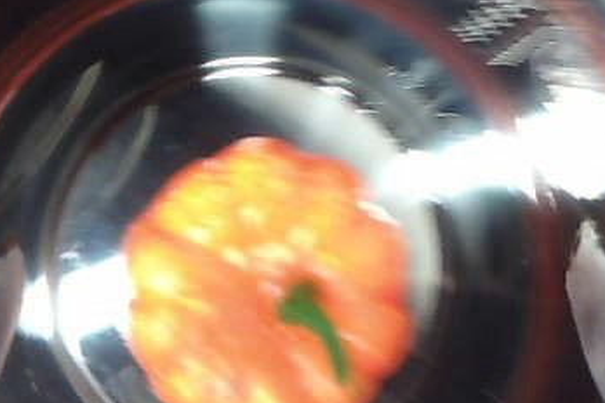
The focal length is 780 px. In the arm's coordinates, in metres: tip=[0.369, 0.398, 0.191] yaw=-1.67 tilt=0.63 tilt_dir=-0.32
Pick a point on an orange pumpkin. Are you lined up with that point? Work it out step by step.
Orange pumpkin: at (272, 287)
Going straight down, the gripper lands at: (257, 264)
Gap right in the image ≈ 0.004 m
Gap up in the image ≈ -0.006 m
Image right, in the arm's axes = (cos(yaw), sin(yaw)) = (cos(-1.67), sin(-1.67)) = (-0.099, -0.995)
Image up, in the arm's axes = (-sin(yaw), cos(yaw)) = (0.995, -0.099)
Move = gap right × image right + gap up × image up = 0.004 × (-0.099, -0.995) + (-0.006) × (0.995, -0.099) = (-0.006, -0.003) m
New position = tip + move = (0.369, 0.398) + (-0.006, -0.003) = (0.363, 0.395) m
Distance to move = √((-0.006)² + (-0.003)²) = 0.007 m
Lined up (within 0.02 m)? 0.007 < 0.02, so yes
